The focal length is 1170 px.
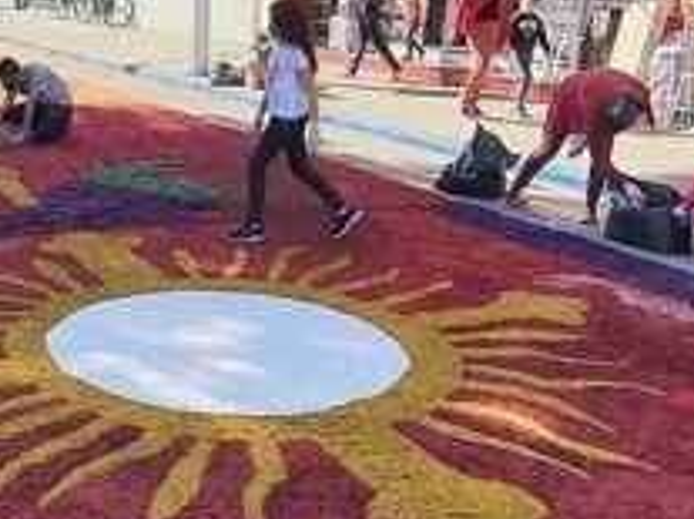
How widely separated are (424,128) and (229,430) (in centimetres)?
755

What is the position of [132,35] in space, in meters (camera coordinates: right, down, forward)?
(-4.07, -4.21, 21.61)

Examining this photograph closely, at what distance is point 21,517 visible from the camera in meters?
3.61

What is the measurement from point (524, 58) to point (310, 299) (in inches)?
279

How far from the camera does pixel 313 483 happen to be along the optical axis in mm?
4053

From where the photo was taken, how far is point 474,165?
28.6ft

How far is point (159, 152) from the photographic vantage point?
397 inches

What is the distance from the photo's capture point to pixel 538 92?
1377 centimetres

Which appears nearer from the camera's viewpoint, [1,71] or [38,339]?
[38,339]

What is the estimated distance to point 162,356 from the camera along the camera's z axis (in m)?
5.13

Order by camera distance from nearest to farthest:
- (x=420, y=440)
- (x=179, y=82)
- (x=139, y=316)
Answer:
(x=420, y=440), (x=139, y=316), (x=179, y=82)

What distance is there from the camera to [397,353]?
17.9 feet

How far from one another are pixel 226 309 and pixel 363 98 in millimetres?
7987

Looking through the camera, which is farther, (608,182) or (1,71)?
(1,71)

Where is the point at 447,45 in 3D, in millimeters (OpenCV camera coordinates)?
(1241, -2928, 16737)

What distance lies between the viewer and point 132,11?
23259mm

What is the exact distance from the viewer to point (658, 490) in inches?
170

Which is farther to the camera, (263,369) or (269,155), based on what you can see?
(269,155)

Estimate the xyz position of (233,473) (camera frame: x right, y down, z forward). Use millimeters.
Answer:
(-410, 750, 4063)

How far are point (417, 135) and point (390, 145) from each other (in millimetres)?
358

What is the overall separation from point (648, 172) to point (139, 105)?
5.67 meters

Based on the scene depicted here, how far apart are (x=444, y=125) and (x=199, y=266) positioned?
5.75m

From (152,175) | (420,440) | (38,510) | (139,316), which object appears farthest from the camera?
(152,175)
